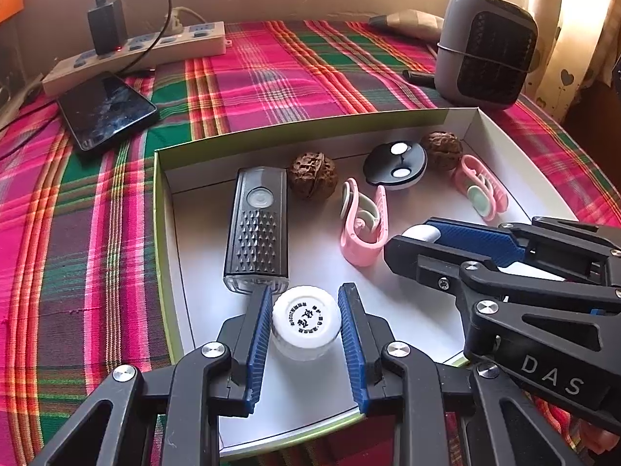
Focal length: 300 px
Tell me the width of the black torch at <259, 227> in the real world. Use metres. 0.026 m
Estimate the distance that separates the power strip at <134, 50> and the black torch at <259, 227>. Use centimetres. Approximately 31.2 cm.
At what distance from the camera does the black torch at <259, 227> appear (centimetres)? Somewhere near 13.4 cm.
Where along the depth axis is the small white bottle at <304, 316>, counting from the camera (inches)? I'd estimate 4.3 in.
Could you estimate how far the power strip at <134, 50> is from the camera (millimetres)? Around 278 mm.
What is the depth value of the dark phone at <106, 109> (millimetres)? About 218 mm from the camera.
